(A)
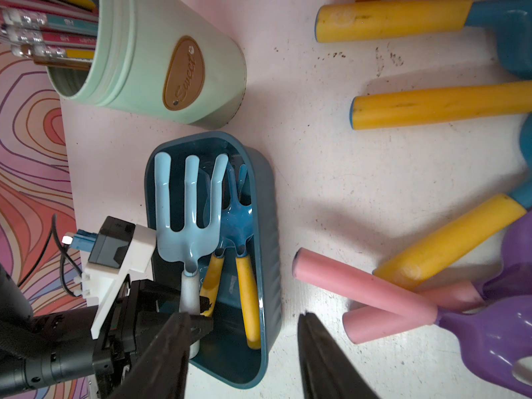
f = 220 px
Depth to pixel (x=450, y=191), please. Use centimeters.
18.5 centimetres

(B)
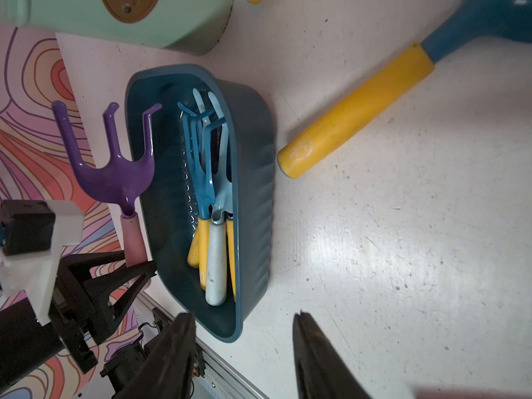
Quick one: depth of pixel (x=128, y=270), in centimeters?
23.9 centimetres

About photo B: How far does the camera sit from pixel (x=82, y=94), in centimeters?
45.7 centimetres

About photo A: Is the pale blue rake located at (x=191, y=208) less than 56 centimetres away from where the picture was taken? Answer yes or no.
Yes

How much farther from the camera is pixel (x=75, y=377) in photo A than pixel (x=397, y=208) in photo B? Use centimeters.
3.2 centimetres

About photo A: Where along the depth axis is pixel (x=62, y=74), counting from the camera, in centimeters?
17.5 centimetres

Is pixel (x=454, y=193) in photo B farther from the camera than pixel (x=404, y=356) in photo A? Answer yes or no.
No

